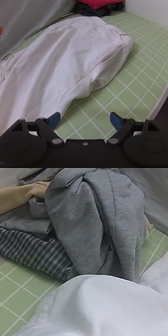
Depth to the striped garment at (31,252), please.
0.35 m or so.
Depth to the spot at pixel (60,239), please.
0.34 m or so.
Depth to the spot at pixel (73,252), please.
0.33 m or so.
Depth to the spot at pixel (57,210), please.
0.33 m or so.
